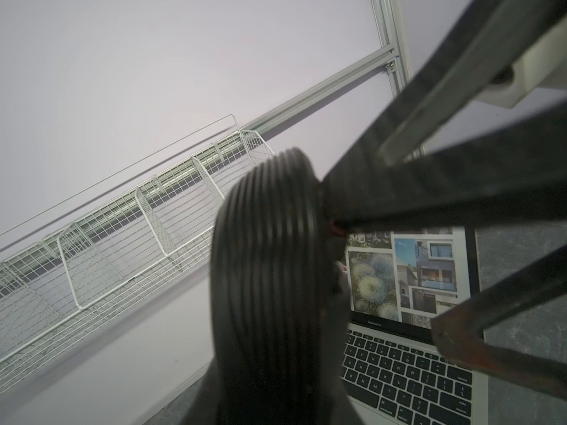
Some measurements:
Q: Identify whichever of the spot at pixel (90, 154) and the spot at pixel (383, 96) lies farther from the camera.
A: spot at pixel (383, 96)
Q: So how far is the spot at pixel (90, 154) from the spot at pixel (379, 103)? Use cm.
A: 67
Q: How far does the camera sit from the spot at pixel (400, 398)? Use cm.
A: 35
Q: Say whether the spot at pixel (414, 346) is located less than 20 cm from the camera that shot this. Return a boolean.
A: False
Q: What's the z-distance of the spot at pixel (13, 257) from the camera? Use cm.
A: 35
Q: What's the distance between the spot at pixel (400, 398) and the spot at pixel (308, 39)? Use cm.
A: 64
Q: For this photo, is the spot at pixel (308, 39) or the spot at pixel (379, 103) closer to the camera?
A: spot at pixel (308, 39)
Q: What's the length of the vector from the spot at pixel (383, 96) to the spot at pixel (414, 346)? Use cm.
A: 56
